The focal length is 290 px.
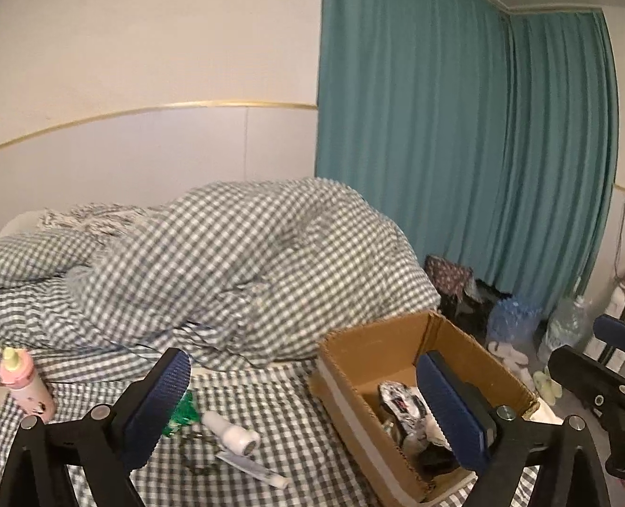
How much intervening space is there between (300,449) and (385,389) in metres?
0.160

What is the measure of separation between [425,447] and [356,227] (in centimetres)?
45.3

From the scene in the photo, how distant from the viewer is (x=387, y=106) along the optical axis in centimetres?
139.2

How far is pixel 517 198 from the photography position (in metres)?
1.816

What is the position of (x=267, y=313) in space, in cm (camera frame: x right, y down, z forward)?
(-8.0, 10.7, 50.9)

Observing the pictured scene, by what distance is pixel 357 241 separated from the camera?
603 millimetres

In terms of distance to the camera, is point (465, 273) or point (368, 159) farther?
point (465, 273)

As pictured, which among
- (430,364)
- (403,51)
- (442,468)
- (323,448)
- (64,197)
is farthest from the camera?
(403,51)

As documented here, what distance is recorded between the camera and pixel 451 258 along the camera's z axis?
2046 millimetres

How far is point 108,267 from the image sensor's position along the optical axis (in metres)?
0.402

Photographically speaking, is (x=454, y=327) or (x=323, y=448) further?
(x=454, y=327)

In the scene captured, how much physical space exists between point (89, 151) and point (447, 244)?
88.73 inches

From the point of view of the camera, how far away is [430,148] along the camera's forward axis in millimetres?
1599

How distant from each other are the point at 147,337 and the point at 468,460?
54.5 centimetres

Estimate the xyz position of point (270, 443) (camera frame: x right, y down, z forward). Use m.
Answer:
(-0.063, 0.294, 0.380)

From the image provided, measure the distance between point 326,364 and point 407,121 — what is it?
59.63 inches

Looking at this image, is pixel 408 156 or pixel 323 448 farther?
pixel 408 156

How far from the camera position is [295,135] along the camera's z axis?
4.133 ft

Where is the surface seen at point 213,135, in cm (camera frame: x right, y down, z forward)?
(-42.1, -51.7, 113.8)

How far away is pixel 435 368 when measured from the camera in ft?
0.312

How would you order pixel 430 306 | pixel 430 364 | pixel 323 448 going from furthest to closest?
pixel 430 306
pixel 323 448
pixel 430 364

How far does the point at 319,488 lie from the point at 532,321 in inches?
70.88

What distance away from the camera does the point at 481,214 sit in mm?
1936
